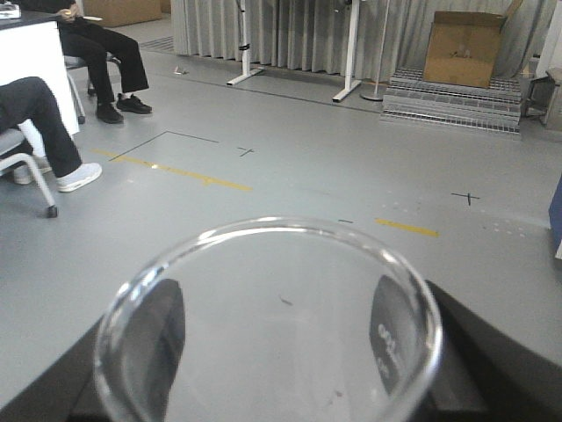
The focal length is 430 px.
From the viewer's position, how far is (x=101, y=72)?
2960mm

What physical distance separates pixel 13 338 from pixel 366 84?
3.522m

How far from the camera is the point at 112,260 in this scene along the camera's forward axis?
1.781 m

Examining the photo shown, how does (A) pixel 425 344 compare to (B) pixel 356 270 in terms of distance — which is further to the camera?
(B) pixel 356 270

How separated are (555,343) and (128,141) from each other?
2.532 m

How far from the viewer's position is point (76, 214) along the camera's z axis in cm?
208.2

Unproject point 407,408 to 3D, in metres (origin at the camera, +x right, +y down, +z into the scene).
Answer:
(0.023, 0.039, 0.080)

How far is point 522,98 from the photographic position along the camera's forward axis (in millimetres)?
3320

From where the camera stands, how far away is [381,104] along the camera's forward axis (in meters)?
3.663

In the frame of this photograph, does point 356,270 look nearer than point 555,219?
Yes

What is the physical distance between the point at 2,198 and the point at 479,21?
3227 millimetres

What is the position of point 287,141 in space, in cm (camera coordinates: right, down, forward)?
(5.0, -37.1, 292.4)

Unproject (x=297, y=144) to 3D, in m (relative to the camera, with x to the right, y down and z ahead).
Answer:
(0.113, -0.341, 2.868)

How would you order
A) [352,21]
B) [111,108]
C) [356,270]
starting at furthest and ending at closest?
1. [352,21]
2. [111,108]
3. [356,270]

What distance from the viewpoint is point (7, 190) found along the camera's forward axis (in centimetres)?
226.6

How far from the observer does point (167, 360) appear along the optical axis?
0.351 feet

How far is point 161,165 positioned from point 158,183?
0.224 metres

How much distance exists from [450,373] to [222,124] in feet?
10.403

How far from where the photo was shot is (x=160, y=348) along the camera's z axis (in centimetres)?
10.4

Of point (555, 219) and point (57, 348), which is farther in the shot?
point (555, 219)

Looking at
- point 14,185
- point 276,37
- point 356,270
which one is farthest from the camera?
point 276,37

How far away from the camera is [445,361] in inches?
3.56

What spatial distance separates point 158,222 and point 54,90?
44.08 inches
